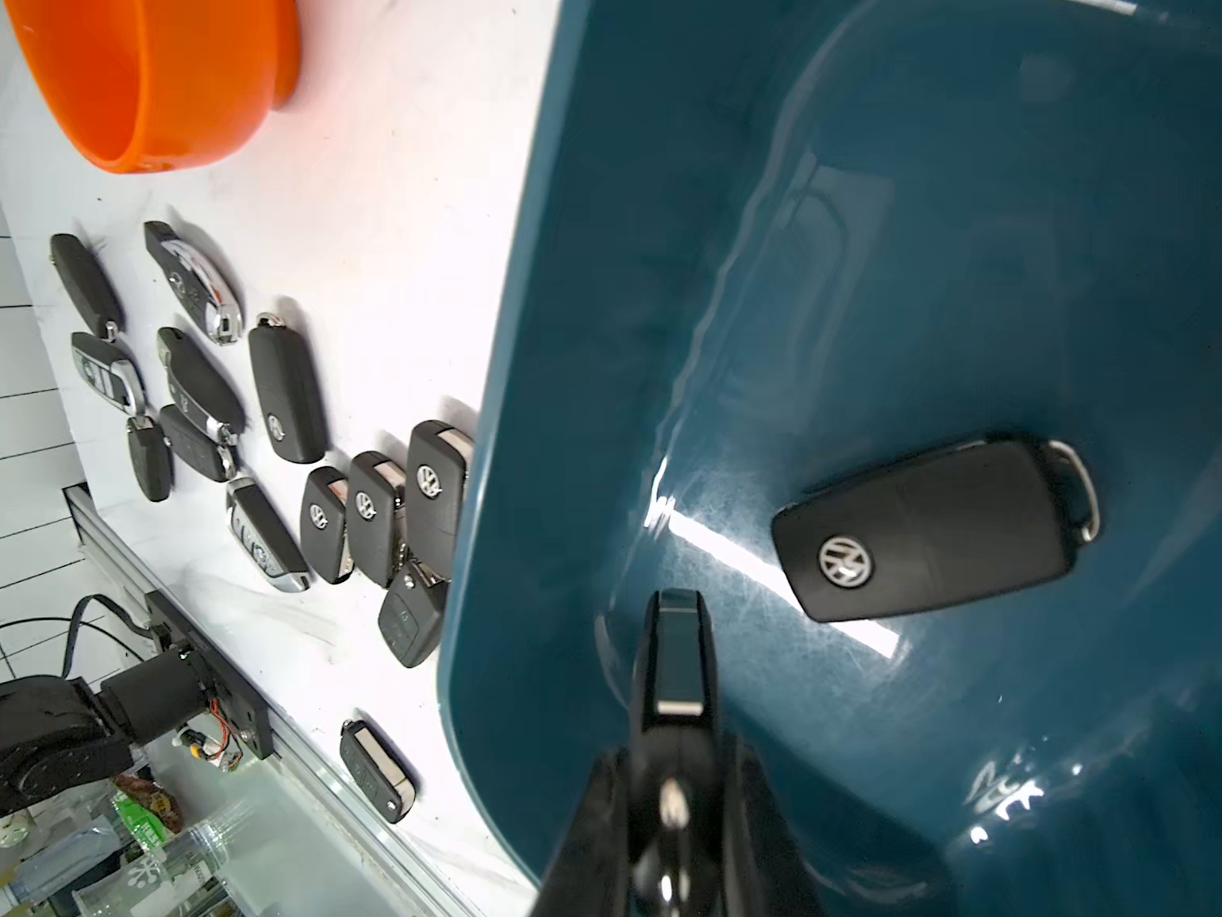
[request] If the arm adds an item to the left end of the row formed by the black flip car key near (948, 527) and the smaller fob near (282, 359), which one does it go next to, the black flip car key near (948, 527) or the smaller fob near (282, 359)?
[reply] the smaller fob
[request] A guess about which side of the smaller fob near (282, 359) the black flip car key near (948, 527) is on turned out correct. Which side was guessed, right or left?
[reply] right
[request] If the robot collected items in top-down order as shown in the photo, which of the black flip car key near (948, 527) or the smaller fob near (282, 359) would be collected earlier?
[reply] the smaller fob
